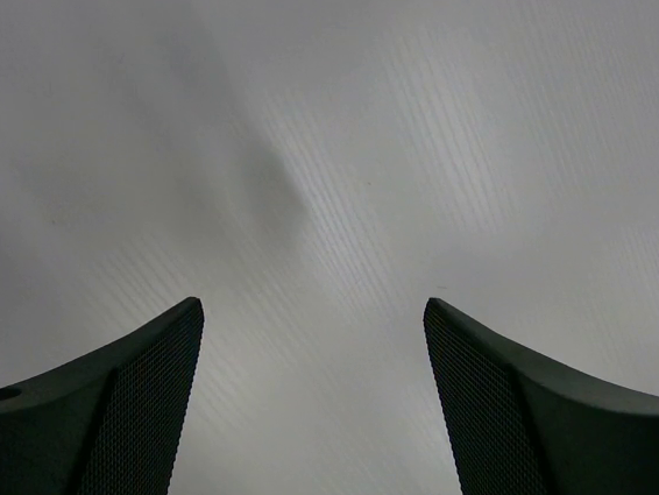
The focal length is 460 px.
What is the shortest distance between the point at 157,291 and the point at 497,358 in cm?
18.0

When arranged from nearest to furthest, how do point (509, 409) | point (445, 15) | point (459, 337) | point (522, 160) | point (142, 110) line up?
point (509, 409)
point (459, 337)
point (142, 110)
point (445, 15)
point (522, 160)

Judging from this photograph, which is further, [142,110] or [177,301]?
[177,301]

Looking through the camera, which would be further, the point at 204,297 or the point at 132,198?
the point at 204,297

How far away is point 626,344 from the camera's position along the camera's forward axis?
313mm

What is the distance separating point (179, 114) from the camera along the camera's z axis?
0.21m

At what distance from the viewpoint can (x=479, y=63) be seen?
236 millimetres

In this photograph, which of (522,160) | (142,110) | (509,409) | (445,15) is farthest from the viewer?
(522,160)

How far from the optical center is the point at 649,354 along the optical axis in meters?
0.32

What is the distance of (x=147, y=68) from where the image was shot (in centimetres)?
20.1

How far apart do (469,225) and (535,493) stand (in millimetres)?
197

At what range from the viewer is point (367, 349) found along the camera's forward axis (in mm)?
264

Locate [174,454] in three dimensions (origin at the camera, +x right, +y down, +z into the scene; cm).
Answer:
(-4.1, 5.5, 11.9)

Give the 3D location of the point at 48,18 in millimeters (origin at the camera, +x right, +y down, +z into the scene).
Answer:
(-117, -95, 187)

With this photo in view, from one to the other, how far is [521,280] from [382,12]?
171 millimetres

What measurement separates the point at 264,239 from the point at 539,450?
17.7cm

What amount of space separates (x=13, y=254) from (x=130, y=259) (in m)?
0.05

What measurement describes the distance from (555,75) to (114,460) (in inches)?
10.51

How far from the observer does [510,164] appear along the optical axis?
256 millimetres

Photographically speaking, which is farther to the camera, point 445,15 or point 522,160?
point 522,160

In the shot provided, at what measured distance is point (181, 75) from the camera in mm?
205

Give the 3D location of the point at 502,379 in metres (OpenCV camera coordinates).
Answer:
(0.033, 0.025, 0.088)

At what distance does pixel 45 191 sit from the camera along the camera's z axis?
0.20m
